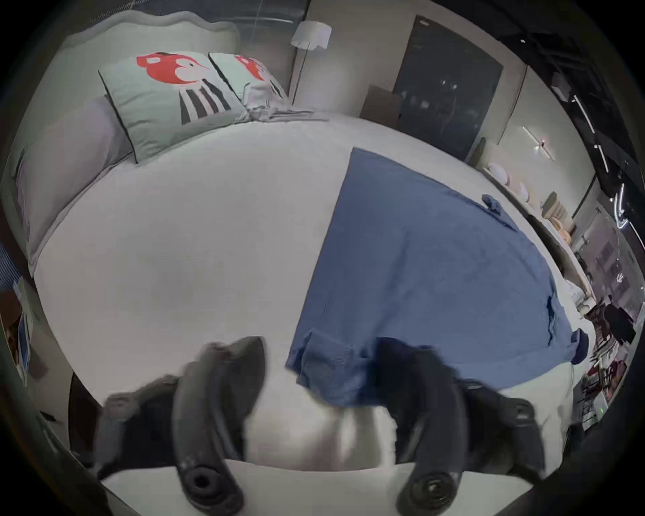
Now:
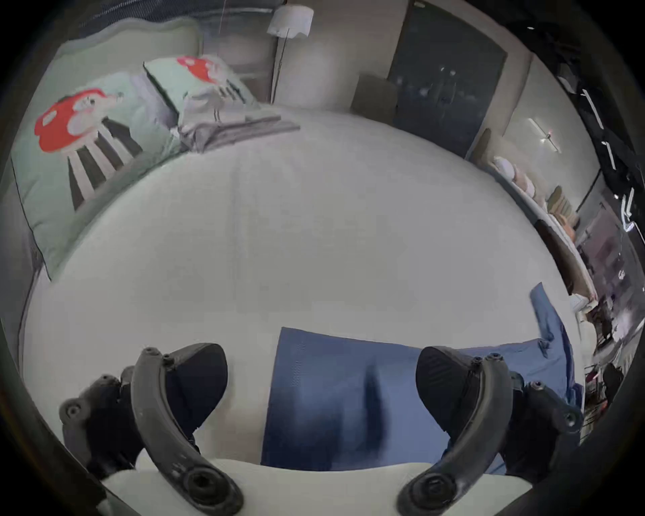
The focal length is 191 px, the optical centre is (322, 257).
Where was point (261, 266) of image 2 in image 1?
[330, 156]
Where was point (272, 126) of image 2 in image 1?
[310, 116]
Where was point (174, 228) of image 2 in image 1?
[272, 142]
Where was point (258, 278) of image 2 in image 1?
[330, 159]
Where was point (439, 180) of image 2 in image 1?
[427, 157]
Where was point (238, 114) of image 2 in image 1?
[282, 105]
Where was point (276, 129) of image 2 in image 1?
[313, 118]
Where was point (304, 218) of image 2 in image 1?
[346, 149]
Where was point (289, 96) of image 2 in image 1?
[304, 104]
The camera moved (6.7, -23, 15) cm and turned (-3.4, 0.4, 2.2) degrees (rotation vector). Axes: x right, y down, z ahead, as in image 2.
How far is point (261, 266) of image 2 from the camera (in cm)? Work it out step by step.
In image 1: (330, 156)
Lens distortion: too large to triangulate
Estimated depth: about 18.3 cm
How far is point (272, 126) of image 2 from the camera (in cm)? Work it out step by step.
In image 1: (310, 116)
Lens distortion: too large to triangulate
Estimated depth: about 44.9 cm
